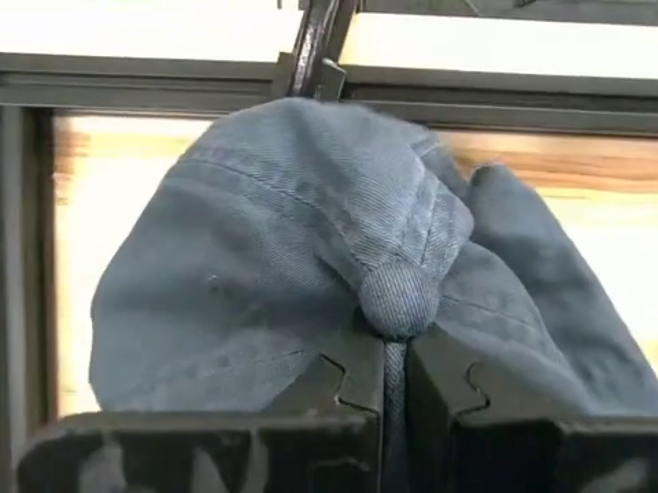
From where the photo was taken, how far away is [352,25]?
0.189 meters

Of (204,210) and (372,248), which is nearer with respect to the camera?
(372,248)

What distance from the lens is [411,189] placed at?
0.108 meters

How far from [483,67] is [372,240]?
0.420ft

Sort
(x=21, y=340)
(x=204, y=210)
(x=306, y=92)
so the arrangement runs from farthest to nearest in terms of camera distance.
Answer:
(x=21, y=340), (x=306, y=92), (x=204, y=210)

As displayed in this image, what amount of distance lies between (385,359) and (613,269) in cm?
16.4

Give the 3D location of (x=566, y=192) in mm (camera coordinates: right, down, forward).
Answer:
(105, -24, 193)

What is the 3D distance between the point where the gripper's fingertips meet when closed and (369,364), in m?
0.038

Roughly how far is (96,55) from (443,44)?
5.61 inches

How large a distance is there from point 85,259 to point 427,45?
0.180m

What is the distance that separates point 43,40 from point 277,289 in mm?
169

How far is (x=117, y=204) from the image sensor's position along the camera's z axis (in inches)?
8.06

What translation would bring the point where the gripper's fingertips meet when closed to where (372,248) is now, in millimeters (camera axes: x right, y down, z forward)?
(-4, -20, -13)

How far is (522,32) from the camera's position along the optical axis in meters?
0.186

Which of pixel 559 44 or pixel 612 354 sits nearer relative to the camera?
pixel 612 354

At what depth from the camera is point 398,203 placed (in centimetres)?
10.3

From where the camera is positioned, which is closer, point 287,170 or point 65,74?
point 287,170

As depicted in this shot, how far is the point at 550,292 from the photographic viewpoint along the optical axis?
0.438ft

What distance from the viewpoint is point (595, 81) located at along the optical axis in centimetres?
17.1

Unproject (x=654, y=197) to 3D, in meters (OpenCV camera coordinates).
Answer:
(0.145, -0.022, 0.191)

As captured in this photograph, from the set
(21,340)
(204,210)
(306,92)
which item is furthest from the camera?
(21,340)

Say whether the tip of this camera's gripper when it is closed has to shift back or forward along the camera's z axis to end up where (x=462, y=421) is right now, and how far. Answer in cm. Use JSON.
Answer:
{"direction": "back", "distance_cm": 5.6}

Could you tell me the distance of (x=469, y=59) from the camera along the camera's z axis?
7.31 inches

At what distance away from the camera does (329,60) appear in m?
0.167

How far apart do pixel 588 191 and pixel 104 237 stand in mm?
220

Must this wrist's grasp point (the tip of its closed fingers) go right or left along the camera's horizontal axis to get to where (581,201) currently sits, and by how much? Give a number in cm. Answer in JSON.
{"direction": "right", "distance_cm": 9.9}

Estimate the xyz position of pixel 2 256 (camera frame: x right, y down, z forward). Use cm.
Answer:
(-14.2, 0.4, 19.5)
